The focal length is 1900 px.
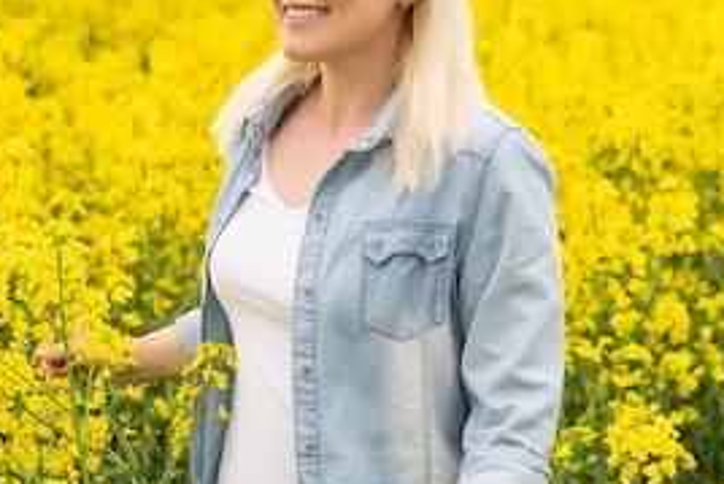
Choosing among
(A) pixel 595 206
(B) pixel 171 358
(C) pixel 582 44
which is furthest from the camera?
(C) pixel 582 44

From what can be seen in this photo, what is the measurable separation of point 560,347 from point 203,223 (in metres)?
2.67

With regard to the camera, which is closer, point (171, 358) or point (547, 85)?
point (171, 358)

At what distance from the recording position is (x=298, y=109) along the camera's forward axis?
3.26m

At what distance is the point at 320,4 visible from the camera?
9.72 feet

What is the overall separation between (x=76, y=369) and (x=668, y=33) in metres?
7.16

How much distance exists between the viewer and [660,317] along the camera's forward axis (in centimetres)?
476

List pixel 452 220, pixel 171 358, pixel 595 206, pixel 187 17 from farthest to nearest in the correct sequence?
pixel 187 17 > pixel 595 206 > pixel 171 358 > pixel 452 220

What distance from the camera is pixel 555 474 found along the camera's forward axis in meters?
4.25

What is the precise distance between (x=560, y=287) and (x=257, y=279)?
0.49 meters

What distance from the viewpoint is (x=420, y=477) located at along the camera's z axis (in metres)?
3.00

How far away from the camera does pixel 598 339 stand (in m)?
4.98

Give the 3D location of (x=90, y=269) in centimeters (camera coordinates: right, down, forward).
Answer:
(-81, 8, 563)

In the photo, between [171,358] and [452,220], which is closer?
[452,220]

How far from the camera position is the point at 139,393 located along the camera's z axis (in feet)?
15.3

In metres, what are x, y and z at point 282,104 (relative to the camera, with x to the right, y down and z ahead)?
(-0.14, -0.24, 3.26)

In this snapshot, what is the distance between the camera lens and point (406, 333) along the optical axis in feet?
9.74

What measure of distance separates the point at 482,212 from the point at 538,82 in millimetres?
3593

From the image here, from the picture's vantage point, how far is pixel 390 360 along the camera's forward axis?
2980 millimetres

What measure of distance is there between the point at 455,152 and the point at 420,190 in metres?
0.08

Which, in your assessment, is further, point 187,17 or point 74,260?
point 187,17

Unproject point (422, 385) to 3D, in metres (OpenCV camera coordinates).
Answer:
(0.09, 0.22, 2.99)

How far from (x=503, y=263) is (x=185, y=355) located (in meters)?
0.82
